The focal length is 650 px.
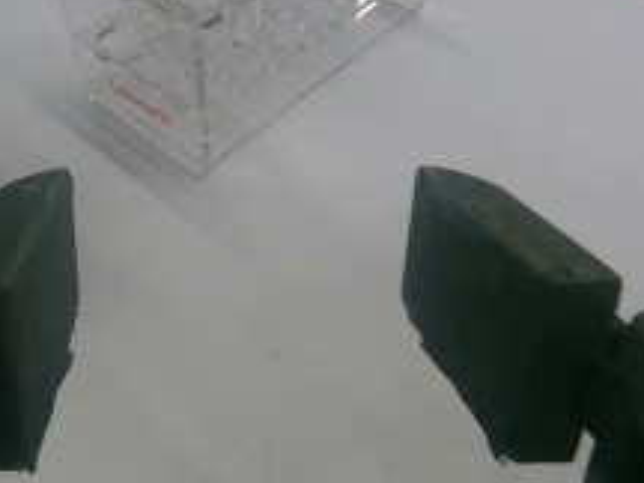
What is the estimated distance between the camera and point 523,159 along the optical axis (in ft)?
0.91

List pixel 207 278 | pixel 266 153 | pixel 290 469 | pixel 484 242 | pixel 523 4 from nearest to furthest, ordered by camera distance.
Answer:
pixel 484 242 → pixel 290 469 → pixel 207 278 → pixel 266 153 → pixel 523 4

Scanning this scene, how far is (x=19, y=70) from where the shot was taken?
0.29m

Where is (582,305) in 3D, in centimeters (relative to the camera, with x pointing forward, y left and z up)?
(8.0, -2.9, -0.7)

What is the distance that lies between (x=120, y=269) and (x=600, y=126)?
0.20 meters

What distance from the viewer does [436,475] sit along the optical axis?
19.5cm

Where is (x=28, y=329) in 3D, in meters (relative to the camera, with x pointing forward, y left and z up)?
(0.074, 0.035, -0.011)

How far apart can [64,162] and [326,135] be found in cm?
11.1

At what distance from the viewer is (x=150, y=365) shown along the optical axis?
0.20m

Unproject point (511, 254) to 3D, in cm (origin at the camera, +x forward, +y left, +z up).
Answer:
(8.5, -2.2, -0.2)

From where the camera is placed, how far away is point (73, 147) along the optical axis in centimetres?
26.2

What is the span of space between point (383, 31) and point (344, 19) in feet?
0.10

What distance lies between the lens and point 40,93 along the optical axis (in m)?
0.28

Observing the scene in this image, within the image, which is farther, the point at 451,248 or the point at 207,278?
the point at 207,278

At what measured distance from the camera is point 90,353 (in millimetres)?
205

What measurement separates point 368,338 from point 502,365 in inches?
5.26

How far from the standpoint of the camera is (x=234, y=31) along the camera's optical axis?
221mm

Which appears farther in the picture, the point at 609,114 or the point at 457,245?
the point at 609,114

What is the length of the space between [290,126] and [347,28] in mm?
61

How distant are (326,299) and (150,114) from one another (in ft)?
0.34

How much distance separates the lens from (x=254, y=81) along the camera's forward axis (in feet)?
0.82

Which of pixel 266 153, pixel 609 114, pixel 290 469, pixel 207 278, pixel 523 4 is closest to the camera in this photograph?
pixel 290 469

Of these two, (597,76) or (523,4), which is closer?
(597,76)
